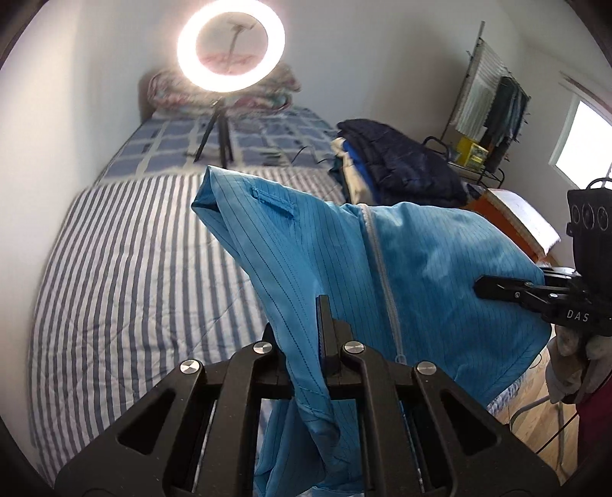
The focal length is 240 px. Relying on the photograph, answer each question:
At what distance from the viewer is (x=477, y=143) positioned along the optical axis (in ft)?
6.298

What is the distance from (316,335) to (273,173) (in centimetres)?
59.0

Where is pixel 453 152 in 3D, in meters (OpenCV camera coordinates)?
(1.402, -0.867, 1.834)

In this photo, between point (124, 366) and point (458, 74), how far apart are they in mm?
2863

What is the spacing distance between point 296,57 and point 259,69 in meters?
1.094

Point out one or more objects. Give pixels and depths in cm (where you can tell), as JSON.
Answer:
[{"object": "blue garment", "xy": [421, 260]}, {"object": "ring light", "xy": [230, 46]}, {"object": "zipper", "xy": [379, 268]}, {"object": "striped bedspread", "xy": [126, 275], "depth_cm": 30.3}]

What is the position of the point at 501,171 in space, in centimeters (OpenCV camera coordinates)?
(263.1, -96.8, 227.1)

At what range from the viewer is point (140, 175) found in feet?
1.723

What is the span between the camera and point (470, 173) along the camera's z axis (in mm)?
2185

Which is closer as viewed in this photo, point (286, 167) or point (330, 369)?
point (330, 369)

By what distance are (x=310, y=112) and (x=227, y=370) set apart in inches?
65.81

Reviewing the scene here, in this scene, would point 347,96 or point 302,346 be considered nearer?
point 302,346

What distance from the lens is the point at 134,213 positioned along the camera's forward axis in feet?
1.325

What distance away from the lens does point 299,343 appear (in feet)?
0.272

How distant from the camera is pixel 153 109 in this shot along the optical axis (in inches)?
36.16

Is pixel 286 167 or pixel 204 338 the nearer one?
pixel 204 338

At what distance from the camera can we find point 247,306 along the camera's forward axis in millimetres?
332

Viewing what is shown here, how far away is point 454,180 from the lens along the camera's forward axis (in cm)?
50.9
